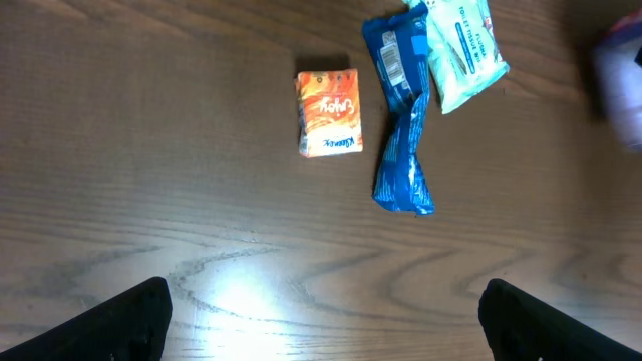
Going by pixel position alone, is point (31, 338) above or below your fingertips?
below
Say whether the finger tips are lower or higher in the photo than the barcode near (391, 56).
lower
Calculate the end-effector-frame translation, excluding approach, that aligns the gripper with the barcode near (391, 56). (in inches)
2.4 to the right, 1.8 up
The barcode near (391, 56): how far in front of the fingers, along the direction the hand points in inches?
9.4
